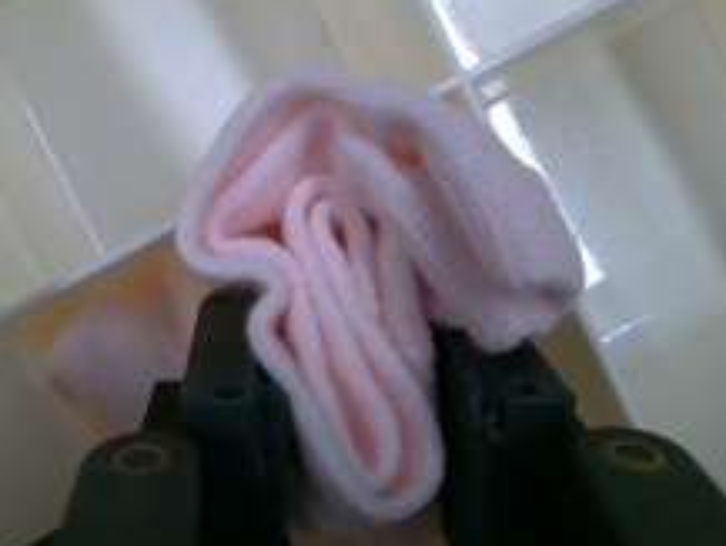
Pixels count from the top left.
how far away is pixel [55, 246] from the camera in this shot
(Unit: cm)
around 12.8 centimeters

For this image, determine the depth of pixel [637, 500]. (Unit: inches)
around 2.5 inches

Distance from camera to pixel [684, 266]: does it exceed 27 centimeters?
no

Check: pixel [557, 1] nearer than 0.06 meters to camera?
no

